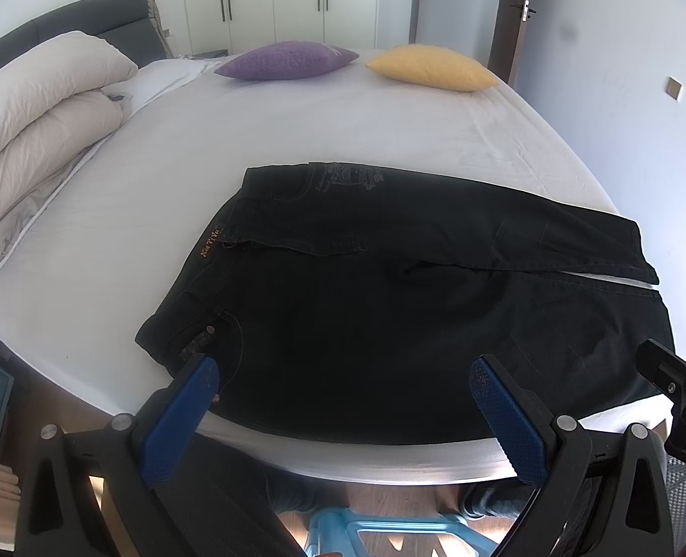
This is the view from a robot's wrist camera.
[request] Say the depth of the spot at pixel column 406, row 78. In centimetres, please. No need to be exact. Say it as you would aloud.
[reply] ninety-one centimetres
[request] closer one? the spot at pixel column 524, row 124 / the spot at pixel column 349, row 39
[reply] the spot at pixel column 524, row 124
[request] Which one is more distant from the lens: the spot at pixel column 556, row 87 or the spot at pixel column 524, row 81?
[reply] the spot at pixel column 524, row 81
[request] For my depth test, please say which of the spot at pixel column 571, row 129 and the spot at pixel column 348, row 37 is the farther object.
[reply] the spot at pixel column 348, row 37
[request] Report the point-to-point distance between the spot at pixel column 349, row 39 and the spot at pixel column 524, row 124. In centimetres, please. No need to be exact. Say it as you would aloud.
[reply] one hundred eighty-seven centimetres
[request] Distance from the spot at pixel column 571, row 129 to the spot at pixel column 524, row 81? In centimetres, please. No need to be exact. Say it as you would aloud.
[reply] ninety-three centimetres
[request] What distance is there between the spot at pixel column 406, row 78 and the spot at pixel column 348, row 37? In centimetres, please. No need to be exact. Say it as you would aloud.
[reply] one hundred fifty-three centimetres
